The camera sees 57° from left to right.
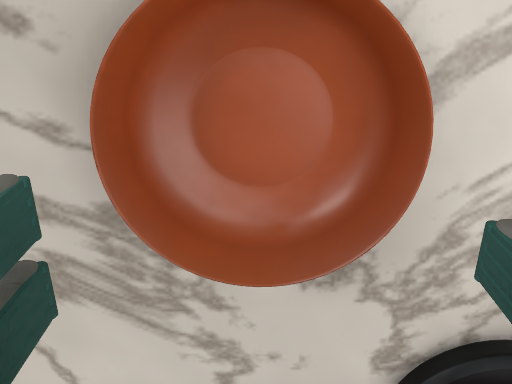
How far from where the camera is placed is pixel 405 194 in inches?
10.43

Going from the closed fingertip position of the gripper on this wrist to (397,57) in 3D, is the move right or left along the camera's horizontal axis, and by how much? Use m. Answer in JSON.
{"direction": "right", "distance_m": 0.071}

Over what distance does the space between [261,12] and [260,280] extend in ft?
0.51

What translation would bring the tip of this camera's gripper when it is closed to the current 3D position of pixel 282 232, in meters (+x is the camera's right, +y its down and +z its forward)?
(0.016, 0.011, 0.178)

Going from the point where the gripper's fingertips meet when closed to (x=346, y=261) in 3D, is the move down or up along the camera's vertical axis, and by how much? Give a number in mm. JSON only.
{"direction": "down", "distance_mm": 25}

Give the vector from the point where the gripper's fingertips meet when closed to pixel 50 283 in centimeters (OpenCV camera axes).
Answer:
(-6.0, 1.0, 0.3)

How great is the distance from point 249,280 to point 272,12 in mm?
155

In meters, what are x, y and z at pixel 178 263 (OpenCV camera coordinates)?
(-0.046, 0.042, 0.280)

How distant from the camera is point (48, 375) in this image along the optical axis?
1.279ft

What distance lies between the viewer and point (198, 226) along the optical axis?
0.30 metres

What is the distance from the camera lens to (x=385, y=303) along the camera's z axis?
35.8 cm

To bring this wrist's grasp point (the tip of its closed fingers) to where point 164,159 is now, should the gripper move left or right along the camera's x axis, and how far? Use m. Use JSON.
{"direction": "left", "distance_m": 0.059}

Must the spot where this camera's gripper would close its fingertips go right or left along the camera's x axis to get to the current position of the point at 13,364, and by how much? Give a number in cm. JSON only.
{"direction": "left", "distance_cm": 6.1}

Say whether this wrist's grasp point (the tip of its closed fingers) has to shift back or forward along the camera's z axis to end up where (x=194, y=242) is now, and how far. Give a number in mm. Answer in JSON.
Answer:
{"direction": "forward", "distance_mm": 163}

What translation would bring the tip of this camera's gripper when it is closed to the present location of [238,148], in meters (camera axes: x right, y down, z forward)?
(-0.013, -0.043, 0.170)

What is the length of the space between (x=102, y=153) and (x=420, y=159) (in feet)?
0.56

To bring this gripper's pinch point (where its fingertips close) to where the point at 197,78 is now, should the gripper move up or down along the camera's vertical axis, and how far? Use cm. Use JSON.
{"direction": "up", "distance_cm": 8.4}

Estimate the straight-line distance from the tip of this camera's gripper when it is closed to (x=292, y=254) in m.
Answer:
0.17

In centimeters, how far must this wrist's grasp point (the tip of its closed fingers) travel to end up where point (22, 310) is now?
6.3

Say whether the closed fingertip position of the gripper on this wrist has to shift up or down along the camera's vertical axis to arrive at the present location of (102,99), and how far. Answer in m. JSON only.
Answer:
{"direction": "up", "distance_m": 0.064}
